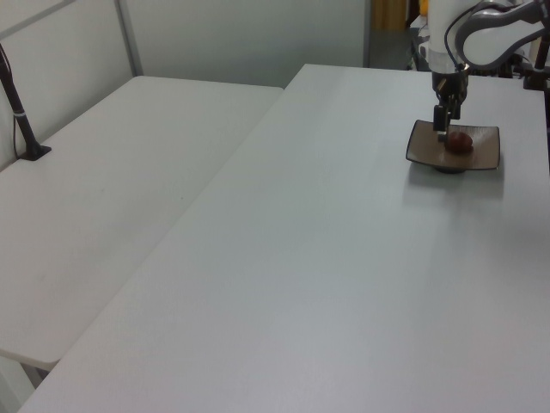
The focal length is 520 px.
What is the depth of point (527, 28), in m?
0.893
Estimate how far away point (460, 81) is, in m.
1.112
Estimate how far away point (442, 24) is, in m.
1.029
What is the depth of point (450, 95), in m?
1.132
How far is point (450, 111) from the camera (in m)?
1.162
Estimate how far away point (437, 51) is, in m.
1.073
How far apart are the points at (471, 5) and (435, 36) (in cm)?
8.7
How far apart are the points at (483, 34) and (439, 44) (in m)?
0.146
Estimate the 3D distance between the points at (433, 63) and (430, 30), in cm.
7.1
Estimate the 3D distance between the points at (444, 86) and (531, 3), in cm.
26.5
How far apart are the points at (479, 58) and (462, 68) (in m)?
0.131
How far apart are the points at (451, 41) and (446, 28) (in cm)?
3.2
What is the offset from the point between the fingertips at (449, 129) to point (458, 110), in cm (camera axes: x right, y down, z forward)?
2.2, -4.5, 0.5
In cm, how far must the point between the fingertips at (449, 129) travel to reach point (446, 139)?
5.1
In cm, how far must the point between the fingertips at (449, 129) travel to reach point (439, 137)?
6.0
